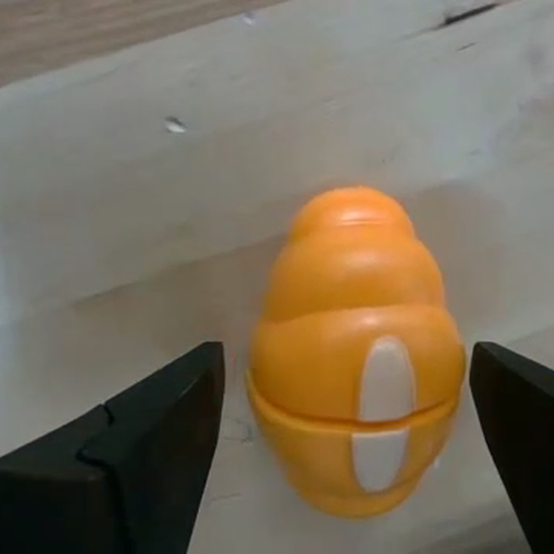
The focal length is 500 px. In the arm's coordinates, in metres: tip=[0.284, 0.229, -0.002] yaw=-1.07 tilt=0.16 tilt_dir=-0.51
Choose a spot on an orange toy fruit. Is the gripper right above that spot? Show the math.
Orange toy fruit: pixel (356, 351)
Going straight down, the gripper lands at: (358, 368)
Offset right in the picture ≈ -0.006 m
Offset up in the picture ≈ 0.012 m
Picture right, in the arm's axes = (cos(yaw), sin(yaw)) = (cos(-1.07), sin(-1.07)) = (0.480, -0.877)
Picture up, in the arm's axes = (-sin(yaw), cos(yaw)) = (0.877, 0.480)
Move = offset right · picture right + offset up · picture up = -0.006 · (0.480, -0.877) + 0.012 · (0.877, 0.480) = (0.008, 0.011) m
New position = tip + move = (0.284, 0.229) + (0.008, 0.011) = (0.292, 0.240) m
Distance to move = √(0.008² + 0.011²) = 0.014 m
Lined up (within 0.02 m)? 0.014 < 0.02, so yes
